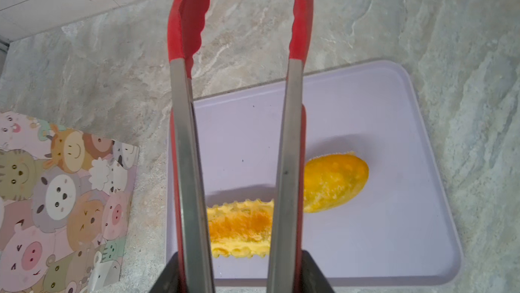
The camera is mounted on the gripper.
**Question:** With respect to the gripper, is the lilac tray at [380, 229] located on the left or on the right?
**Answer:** Right

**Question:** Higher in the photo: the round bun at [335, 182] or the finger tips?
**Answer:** The round bun at [335, 182]

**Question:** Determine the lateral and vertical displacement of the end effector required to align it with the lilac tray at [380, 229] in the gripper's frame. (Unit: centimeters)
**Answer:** Right by 17.9 cm / down by 16.8 cm

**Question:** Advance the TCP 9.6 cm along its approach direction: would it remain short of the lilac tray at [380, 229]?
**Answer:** Yes

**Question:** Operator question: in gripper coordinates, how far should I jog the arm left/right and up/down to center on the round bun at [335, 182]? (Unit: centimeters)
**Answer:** Right by 11.6 cm / down by 10.8 cm

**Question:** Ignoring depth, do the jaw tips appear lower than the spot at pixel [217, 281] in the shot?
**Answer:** No

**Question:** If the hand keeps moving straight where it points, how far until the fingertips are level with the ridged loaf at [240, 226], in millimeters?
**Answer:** 176 mm

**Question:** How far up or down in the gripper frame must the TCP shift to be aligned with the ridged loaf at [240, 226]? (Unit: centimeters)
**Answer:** Down by 17.4 cm

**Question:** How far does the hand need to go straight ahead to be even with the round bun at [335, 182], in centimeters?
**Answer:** 17.5 cm

